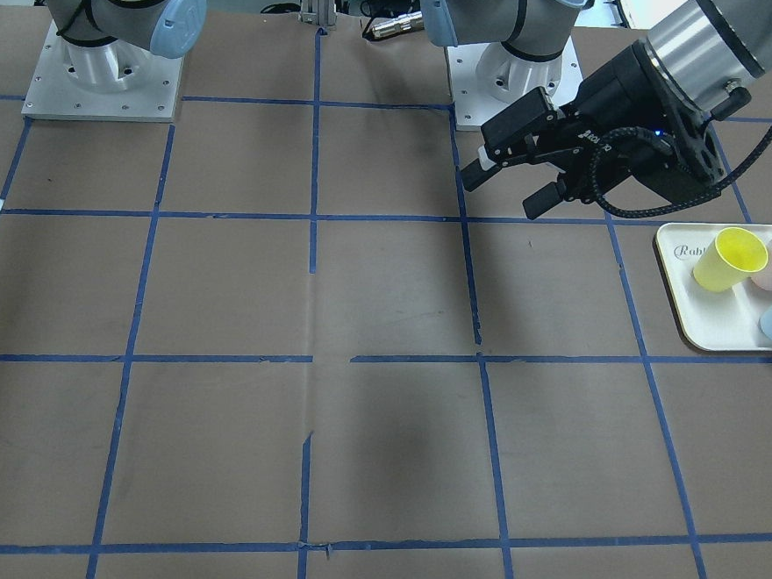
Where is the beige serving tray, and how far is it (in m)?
(732, 318), 0.909 m
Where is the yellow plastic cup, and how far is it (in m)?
(730, 258), 0.916 m
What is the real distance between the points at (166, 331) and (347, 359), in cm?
26.0
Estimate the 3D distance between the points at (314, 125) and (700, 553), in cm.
83.8
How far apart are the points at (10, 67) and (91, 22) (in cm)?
28.0
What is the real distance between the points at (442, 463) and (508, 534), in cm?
11.3
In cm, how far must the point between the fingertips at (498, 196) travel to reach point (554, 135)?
9.2
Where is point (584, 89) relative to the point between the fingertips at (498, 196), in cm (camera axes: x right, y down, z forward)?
4.5, -7.1, -9.4
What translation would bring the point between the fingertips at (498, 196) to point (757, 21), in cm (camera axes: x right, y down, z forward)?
12.8, -9.3, -17.3
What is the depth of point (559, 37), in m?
1.00
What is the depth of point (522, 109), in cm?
47.8
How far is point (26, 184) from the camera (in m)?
0.98
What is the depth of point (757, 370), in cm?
87.1
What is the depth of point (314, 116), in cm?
107.7
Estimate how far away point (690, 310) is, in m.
0.91
